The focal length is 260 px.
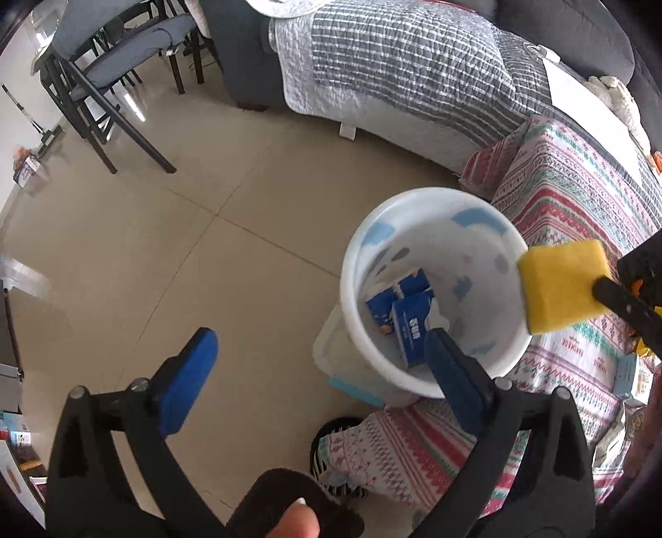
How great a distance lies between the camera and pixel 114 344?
18.89 inches

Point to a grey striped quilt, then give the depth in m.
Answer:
(414, 70), 0.359 m

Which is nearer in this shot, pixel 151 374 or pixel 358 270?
pixel 358 270

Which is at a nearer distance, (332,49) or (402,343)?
(402,343)

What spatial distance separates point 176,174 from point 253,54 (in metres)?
0.42

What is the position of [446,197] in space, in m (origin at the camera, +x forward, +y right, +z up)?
(0.219, 0.121, 0.061)

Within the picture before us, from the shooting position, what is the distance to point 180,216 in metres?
0.60

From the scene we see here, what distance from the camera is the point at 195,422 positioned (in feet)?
1.36

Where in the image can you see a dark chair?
(104,66)

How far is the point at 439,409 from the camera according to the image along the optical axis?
249 millimetres

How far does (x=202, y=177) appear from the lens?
2.128ft

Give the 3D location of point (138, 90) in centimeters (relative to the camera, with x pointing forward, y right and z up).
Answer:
(105.1, -118.7, 110.4)

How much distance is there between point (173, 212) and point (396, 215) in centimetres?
61.4

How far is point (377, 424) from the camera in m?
0.29

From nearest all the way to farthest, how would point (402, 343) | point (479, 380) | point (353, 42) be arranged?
point (479, 380)
point (402, 343)
point (353, 42)

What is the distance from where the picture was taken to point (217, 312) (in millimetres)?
503

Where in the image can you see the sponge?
(563,286)

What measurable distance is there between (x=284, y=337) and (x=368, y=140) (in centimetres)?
55.1

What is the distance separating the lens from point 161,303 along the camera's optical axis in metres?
0.52

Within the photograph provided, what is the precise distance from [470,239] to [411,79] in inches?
13.96

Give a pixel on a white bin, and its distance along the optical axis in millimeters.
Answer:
[435,203], 227 millimeters

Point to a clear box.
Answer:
(331,352)
